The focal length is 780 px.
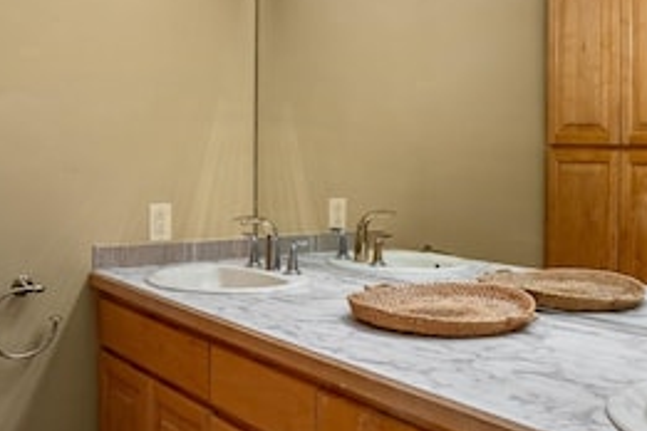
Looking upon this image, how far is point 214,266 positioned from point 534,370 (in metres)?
1.45

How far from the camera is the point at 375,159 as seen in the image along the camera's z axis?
2.33 meters

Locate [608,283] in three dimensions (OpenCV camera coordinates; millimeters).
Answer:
(604, 141, 1615)

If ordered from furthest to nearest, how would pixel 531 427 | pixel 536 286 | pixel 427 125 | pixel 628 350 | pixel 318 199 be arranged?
pixel 318 199 → pixel 427 125 → pixel 536 286 → pixel 628 350 → pixel 531 427

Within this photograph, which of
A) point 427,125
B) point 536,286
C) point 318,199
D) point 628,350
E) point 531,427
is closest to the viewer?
point 531,427

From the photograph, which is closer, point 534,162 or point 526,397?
point 526,397

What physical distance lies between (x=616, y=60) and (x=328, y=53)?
1152 millimetres

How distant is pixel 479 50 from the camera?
1.90 meters

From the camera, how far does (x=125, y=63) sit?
8.29 feet

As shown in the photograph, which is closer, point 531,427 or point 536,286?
point 531,427

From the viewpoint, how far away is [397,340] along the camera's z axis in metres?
1.50

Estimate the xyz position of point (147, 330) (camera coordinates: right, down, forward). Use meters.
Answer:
(-0.47, 0.30, 2.17)

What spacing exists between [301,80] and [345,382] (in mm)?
1482

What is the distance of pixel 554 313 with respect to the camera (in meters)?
1.65

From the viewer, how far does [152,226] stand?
262 centimetres

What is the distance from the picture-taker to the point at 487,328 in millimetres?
1468

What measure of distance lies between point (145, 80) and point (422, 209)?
1.05 m

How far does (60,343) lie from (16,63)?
855 millimetres

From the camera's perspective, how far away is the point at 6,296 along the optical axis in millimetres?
2374

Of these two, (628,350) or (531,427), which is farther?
(628,350)

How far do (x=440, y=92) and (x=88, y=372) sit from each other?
1403 millimetres

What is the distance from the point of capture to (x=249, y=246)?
274 cm

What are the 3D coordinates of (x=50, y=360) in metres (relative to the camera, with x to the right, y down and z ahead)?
(-0.82, 0.43, 2.46)
